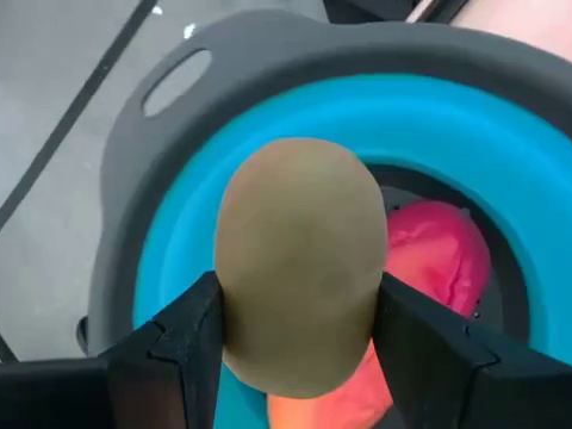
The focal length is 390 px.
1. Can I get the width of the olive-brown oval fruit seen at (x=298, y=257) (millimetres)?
42 millimetres
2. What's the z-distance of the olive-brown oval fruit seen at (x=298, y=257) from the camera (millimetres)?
89 millimetres
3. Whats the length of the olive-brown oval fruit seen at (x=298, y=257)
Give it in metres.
0.067 metres
